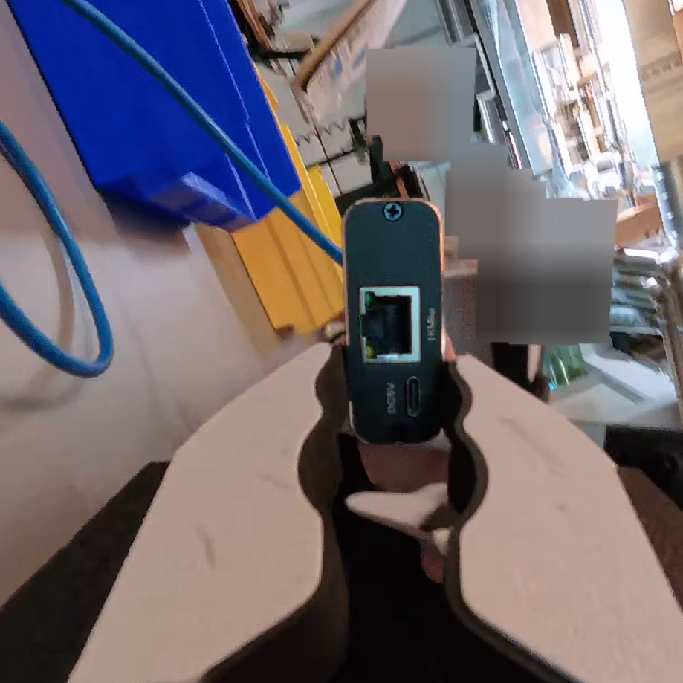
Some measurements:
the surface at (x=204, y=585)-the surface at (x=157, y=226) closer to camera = the surface at (x=204, y=585)
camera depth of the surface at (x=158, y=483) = 3.5 inches
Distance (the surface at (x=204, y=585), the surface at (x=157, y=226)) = 16.9 inches
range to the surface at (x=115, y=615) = 2.7 inches
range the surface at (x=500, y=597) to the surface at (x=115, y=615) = 1.8 inches
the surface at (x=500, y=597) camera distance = 2.7 inches
